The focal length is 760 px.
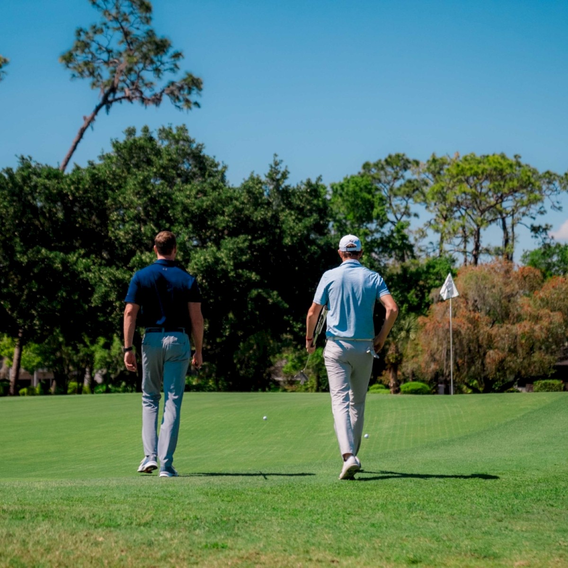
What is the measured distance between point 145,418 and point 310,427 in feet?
19.6

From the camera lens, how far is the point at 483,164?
2131 inches

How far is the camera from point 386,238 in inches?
2117

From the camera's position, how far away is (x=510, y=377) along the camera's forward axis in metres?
44.4

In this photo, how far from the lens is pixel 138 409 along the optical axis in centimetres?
1650

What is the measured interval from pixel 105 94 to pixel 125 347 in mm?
39044

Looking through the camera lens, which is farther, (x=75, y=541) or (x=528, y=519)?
(x=528, y=519)

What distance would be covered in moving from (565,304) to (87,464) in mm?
38863

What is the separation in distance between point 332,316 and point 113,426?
7.64m

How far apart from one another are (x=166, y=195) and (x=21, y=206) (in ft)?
23.9

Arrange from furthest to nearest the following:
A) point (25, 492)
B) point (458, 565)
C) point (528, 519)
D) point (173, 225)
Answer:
point (173, 225) > point (25, 492) > point (528, 519) > point (458, 565)

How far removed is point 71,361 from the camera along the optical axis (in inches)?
2224

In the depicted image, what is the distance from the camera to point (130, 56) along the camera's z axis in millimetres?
42688

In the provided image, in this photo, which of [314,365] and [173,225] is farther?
[314,365]

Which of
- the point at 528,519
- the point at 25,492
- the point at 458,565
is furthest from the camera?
the point at 25,492

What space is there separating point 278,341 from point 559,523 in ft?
130

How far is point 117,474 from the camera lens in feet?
27.0

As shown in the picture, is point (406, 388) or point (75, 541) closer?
point (75, 541)

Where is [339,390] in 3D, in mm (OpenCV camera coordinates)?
(498, 951, 6781)

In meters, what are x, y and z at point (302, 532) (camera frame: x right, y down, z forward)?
(0.10, 1.31, 4.00)

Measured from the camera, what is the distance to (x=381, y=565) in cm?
342

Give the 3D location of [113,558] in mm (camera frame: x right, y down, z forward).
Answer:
(-774, 1247, 3443)

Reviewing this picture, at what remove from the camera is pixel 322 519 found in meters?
4.33
